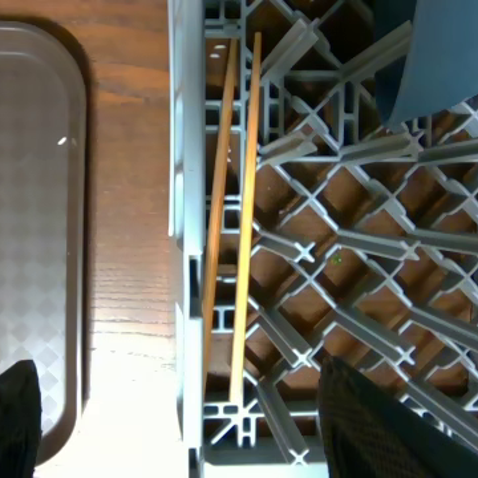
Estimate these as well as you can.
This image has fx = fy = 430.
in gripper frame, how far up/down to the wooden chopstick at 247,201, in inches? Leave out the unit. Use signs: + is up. -0.9
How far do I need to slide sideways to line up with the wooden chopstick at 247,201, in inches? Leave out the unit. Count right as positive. 1.6
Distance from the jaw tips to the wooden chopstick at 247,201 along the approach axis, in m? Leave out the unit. 0.187
